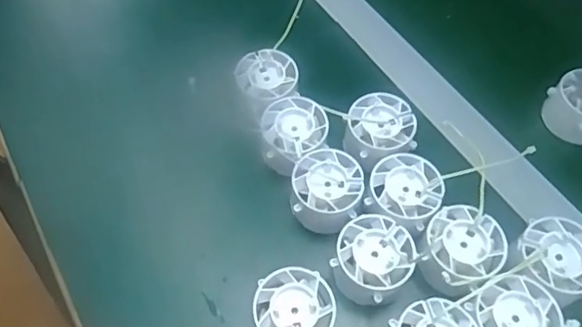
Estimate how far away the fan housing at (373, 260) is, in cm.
36.0
